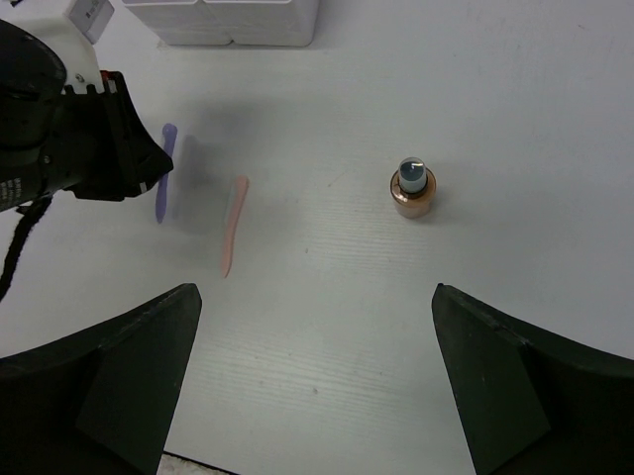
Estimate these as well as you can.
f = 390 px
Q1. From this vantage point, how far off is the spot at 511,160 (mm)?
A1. 343

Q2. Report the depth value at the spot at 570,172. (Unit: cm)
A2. 33.0

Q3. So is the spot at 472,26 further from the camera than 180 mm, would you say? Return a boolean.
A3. True

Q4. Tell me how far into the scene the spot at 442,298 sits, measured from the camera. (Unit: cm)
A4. 13.6

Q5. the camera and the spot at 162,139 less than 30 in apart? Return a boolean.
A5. True

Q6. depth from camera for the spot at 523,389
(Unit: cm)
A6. 8.2

